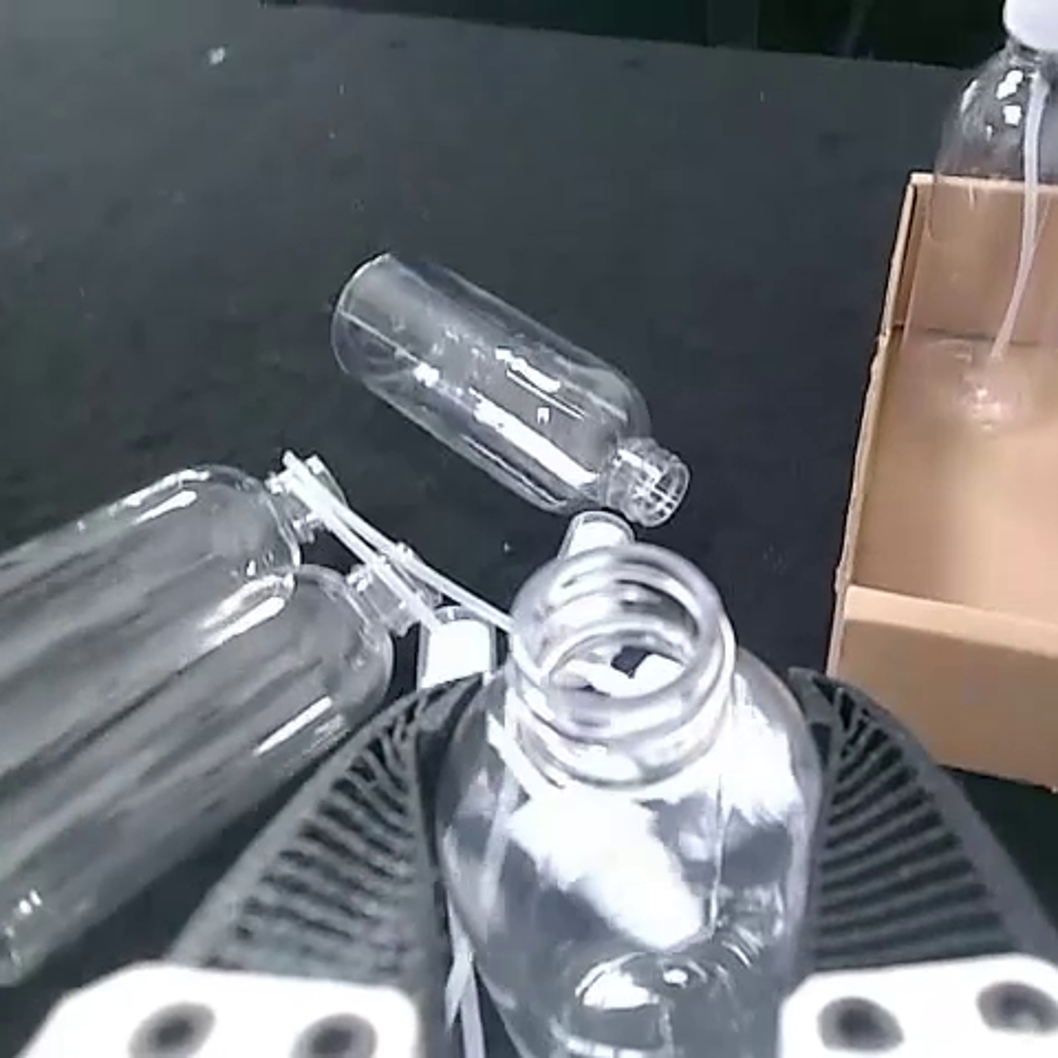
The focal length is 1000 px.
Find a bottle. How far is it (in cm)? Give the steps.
Position in the image: (483, 375)
Opposite edges: (469, 459), (552, 334)
Apparent span = √((552 − 469)² + (459 − 334)²) = 150 px
Actual span ≈ 3.9 cm
Distance from the camera = focal length × actual span / apparent span = 1000 × 3.9 / 150 = 26.0 cm
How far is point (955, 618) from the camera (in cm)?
17.4
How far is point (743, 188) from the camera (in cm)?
32.8
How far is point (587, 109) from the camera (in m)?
0.36
